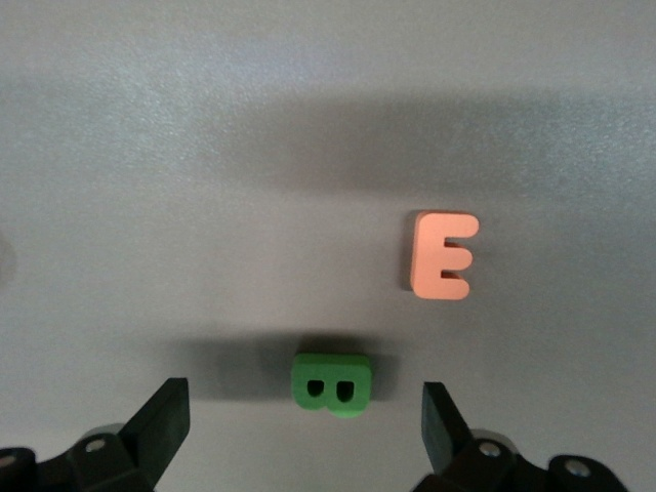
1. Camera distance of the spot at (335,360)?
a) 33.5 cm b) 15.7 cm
b) 15.7 cm
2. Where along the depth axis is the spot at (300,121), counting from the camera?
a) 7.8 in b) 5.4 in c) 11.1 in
b) 5.4 in
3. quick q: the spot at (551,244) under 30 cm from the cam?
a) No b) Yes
b) Yes
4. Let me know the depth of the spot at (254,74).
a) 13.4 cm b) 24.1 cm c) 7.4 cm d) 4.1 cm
a) 13.4 cm
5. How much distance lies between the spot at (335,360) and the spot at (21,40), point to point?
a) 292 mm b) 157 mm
b) 157 mm
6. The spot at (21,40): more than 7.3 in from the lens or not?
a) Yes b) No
b) No
